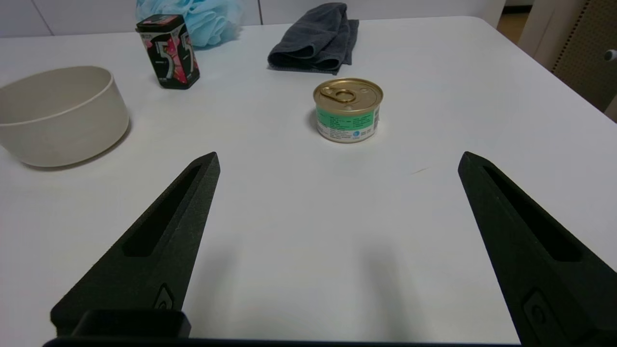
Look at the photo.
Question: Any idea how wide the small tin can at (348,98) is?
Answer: The small tin can at (348,98) is approximately 6.0 cm in width.

